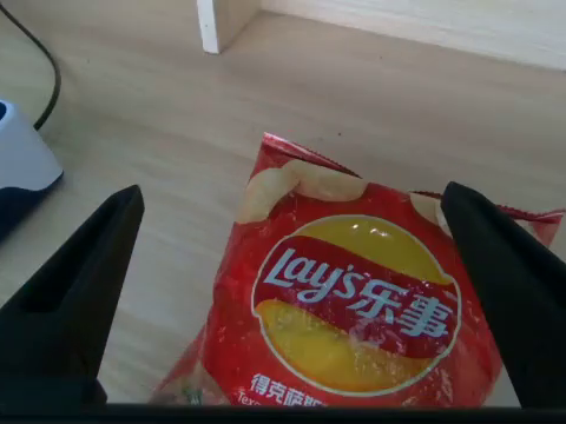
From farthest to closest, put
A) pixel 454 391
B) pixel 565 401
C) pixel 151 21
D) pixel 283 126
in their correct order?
1. pixel 151 21
2. pixel 283 126
3. pixel 454 391
4. pixel 565 401

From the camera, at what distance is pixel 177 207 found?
24.8 centimetres

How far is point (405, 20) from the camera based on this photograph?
335 mm

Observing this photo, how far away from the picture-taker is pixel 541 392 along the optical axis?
0.079m

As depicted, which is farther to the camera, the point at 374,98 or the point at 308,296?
the point at 374,98

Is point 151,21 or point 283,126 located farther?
point 151,21

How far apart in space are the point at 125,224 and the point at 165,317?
120mm

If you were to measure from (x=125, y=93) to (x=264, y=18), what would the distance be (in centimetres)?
16.3

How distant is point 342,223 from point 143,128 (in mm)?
201

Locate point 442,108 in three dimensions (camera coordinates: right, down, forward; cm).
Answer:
(12.4, -8.0, 30.2)

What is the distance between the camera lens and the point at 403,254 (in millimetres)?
153

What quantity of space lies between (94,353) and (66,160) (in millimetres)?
239

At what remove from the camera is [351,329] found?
138 millimetres

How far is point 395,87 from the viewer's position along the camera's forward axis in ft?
1.044

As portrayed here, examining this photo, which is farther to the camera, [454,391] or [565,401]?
[454,391]

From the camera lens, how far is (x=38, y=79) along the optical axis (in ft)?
1.108

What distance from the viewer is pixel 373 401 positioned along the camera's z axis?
0.128 m

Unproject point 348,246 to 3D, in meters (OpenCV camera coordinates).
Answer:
(0.026, 0.014, 0.156)

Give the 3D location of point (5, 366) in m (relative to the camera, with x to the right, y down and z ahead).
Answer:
(-0.046, 0.025, 0.060)

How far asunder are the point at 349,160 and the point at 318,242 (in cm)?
12.7

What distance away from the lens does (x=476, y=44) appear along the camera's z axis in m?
0.325

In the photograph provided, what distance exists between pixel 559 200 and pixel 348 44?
0.216m

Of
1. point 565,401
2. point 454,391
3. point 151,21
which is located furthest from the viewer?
point 151,21
